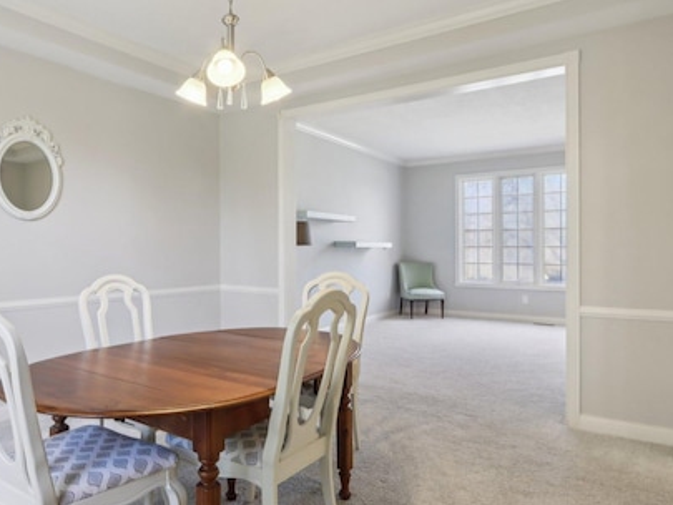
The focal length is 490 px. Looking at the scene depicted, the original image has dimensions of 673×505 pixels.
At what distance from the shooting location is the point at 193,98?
2274 mm

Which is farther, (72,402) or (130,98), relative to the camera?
(130,98)

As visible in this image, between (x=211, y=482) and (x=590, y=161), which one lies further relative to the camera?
(x=590, y=161)

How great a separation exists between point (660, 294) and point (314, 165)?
3985 millimetres

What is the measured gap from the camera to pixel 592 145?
3.17m

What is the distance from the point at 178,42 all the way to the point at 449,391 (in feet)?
10.7

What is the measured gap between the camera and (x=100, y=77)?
3465 mm

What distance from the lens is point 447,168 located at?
8.32 metres

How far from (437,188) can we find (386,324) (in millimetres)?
2574

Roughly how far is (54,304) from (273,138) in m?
2.22

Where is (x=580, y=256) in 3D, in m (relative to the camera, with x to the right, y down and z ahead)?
(1.44, 0.03, 3.21)

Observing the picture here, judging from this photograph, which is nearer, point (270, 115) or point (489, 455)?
point (489, 455)

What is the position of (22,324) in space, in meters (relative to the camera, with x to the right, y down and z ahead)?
(-2.08, 0.48, 3.00)

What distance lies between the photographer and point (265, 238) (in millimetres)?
4334

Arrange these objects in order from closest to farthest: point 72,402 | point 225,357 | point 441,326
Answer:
1. point 72,402
2. point 225,357
3. point 441,326

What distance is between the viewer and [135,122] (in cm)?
377

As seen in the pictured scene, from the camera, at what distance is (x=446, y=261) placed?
328 inches

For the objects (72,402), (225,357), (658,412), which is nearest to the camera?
(72,402)

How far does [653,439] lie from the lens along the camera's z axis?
3.04 meters

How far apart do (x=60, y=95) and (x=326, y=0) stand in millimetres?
1899

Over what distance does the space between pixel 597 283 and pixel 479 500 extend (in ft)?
5.18

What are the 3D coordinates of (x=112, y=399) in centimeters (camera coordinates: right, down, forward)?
(-66, 43, 137)

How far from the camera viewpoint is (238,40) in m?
3.39
